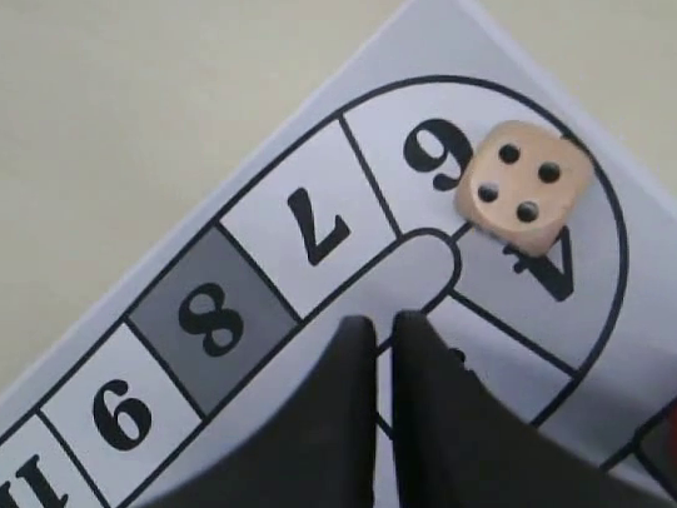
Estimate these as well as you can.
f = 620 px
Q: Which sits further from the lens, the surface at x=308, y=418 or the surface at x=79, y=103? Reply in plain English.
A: The surface at x=79, y=103 is further.
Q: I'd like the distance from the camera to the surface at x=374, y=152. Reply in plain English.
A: Around 0.199m.
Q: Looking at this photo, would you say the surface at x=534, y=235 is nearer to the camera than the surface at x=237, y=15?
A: Yes.
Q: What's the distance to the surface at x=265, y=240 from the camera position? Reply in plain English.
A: 0.208m, roughly.
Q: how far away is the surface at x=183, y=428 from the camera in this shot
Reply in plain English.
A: It's about 0.215m away.
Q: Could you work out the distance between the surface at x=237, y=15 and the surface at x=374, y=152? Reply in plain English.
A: Looks like 0.069m.
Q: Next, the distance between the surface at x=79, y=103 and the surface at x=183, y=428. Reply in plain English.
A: Roughly 0.121m in a straight line.
